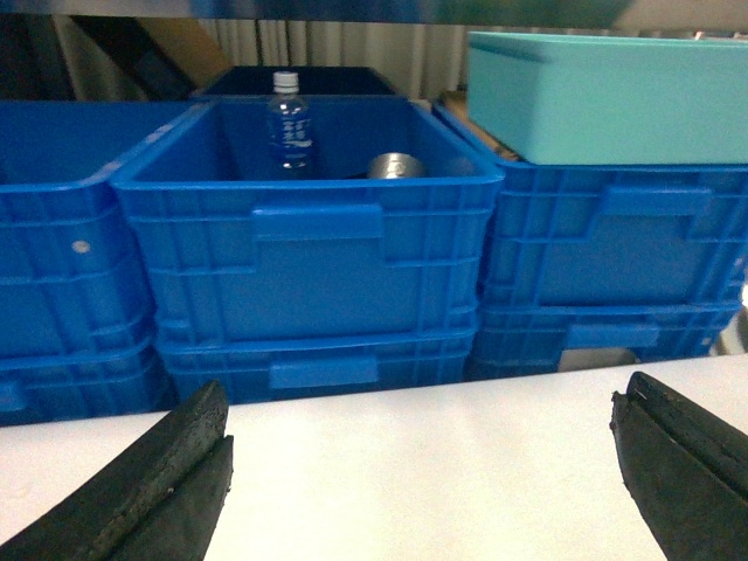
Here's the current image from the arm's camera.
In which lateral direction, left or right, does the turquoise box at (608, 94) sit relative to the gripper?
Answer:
Going by the photo, right.
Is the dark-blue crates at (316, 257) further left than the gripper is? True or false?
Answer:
True
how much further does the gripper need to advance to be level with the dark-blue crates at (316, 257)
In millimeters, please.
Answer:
Around 288 millimeters to go.
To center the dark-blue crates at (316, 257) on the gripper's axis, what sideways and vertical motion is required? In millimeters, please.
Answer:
The gripper should go 64 millimeters left and 111 millimeters down.
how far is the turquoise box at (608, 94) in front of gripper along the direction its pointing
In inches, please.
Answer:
Approximately 13.8 inches.
